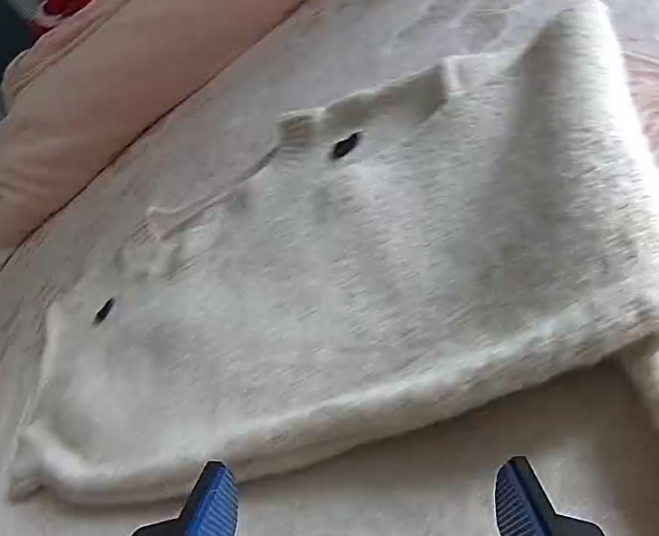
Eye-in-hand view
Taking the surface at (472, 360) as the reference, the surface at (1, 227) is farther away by 63.9 centimeters.
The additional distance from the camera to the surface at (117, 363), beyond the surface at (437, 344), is 15.6 centimeters.
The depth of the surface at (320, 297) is 22.5 centimeters.
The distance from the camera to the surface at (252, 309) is 25.6 centimeters.
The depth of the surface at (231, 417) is 21.3 centimeters.
